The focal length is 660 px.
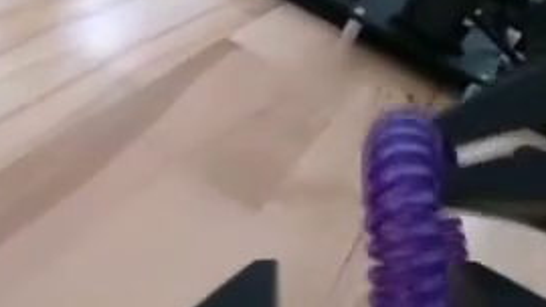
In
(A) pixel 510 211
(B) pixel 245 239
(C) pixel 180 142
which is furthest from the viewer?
(C) pixel 180 142

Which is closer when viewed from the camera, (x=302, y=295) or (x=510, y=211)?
(x=510, y=211)

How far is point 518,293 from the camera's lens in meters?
0.087

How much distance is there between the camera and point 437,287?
10.1 centimetres

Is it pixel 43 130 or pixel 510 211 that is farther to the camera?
pixel 43 130

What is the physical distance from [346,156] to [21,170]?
0.176 meters

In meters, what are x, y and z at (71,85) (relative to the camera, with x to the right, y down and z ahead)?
(-0.101, -0.034, 0.337)

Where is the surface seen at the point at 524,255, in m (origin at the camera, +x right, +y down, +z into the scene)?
(0.140, 0.057, 0.353)

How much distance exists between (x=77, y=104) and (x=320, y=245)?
13.7cm

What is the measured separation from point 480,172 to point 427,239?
1.7 centimetres

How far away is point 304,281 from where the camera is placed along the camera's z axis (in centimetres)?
27.7

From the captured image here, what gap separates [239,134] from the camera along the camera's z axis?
0.354 meters

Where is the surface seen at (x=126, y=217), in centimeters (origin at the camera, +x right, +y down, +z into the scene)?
(-6.0, 2.7, 27.3)

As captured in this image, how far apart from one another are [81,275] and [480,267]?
0.175 m

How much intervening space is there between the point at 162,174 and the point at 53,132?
2.06 inches

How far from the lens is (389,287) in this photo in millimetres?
103

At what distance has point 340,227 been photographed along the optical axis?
0.317 metres

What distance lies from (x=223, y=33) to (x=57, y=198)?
21.5 cm

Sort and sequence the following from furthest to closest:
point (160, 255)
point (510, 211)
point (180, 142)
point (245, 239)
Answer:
1. point (180, 142)
2. point (245, 239)
3. point (160, 255)
4. point (510, 211)

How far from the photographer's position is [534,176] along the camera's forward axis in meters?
0.112

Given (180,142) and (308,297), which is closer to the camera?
(308,297)

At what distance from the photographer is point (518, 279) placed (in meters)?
0.333

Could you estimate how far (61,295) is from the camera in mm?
229
